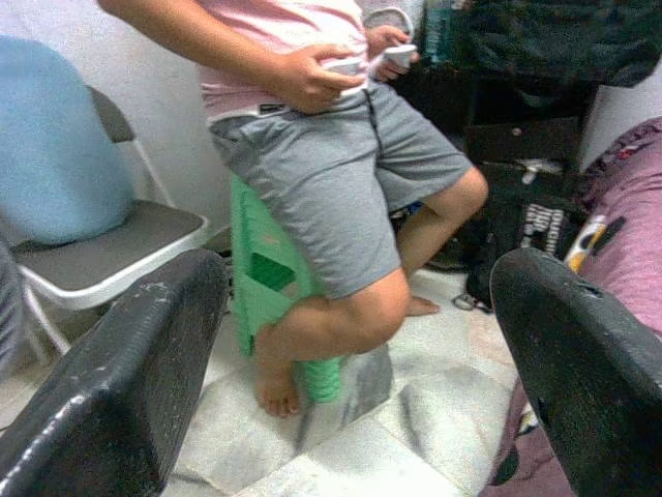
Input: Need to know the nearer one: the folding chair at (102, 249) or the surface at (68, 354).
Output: The surface at (68, 354).
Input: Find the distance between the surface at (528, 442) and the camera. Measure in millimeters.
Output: Approximately 687 mm.
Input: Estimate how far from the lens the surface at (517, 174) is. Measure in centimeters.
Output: Approximately 118.6 cm.
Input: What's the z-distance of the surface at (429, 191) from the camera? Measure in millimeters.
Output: Approximately 924 mm.
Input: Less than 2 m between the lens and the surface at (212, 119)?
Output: Yes.
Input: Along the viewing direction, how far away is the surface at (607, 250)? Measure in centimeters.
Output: Approximately 88.6 cm.
